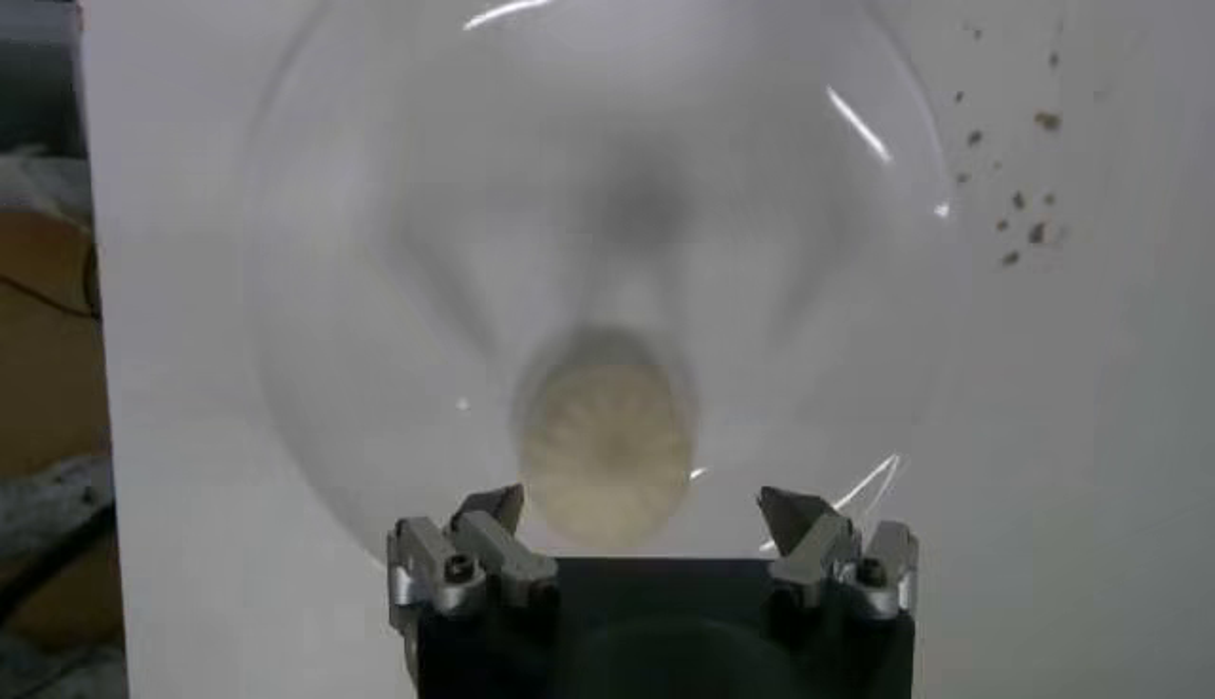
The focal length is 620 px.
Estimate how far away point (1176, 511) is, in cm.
34.3
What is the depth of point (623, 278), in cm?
29.2
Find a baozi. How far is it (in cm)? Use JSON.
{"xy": [606, 441], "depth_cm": 29.6}
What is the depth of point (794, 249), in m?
0.30
